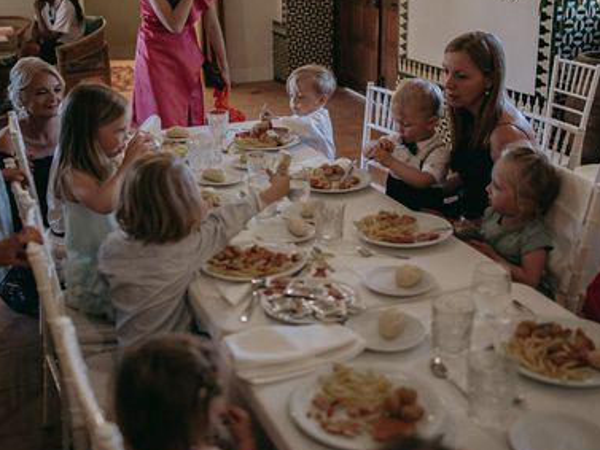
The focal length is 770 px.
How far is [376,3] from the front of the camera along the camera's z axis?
6.97 meters

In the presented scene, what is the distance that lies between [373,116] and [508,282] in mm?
2085

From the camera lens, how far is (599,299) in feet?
5.86

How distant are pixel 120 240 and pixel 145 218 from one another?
0.12 m

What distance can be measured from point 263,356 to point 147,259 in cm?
48

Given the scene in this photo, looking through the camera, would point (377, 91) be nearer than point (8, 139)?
No

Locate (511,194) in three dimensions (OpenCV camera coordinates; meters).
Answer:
(0.57, -0.08, 2.06)

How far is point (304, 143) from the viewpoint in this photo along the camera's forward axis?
121 inches

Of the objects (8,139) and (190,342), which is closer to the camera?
(190,342)

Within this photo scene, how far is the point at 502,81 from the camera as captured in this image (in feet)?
8.15

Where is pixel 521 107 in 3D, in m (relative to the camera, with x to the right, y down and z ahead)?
(1.43, -0.76, 4.92)

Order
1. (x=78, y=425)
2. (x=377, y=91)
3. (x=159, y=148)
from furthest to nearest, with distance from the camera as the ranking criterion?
(x=377, y=91) → (x=159, y=148) → (x=78, y=425)

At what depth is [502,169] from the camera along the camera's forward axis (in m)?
2.07

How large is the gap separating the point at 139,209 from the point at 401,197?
1.17 m

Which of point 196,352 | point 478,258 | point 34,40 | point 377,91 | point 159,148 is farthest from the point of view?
point 34,40

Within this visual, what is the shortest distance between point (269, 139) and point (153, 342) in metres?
1.81

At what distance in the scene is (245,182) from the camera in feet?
8.57

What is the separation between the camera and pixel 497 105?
2.50 metres

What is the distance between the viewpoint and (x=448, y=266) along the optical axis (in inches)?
75.7

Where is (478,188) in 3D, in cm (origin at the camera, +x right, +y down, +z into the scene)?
(60, -12, 258)

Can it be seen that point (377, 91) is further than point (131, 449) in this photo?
Yes

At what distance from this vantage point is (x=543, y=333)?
1.52 meters

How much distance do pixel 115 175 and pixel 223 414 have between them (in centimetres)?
103
